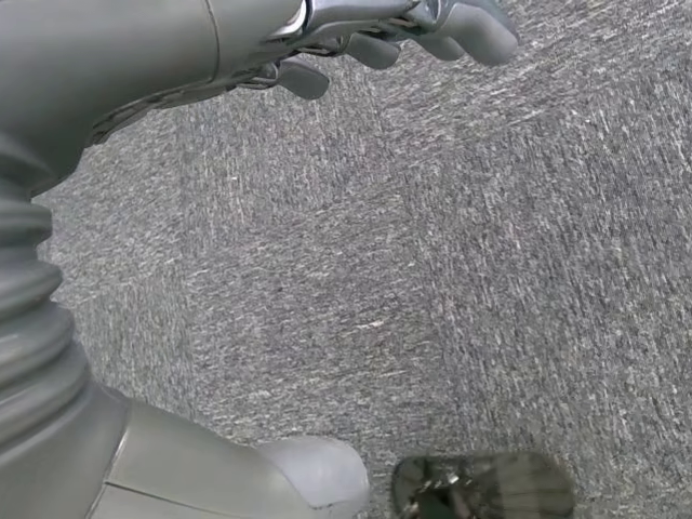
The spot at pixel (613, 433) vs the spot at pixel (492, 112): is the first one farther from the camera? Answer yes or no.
no
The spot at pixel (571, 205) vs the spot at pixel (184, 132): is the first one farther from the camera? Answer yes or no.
no
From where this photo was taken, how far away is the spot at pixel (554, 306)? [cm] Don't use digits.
forty-six centimetres
